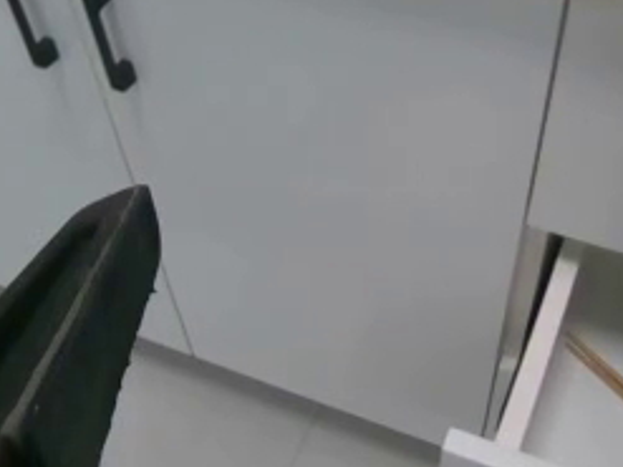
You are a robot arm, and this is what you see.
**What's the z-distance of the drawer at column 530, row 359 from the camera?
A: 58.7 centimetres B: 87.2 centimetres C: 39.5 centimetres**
A

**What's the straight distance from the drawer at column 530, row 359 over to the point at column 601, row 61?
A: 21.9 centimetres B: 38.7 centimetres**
A

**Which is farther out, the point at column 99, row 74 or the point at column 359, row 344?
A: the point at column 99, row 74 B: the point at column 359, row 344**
B

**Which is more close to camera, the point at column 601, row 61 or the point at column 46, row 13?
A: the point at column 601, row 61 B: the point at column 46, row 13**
A

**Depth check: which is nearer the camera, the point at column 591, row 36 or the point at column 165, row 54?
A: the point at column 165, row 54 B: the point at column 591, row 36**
B

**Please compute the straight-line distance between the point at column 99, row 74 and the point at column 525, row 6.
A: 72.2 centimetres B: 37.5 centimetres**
B

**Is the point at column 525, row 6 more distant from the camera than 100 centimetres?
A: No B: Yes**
A

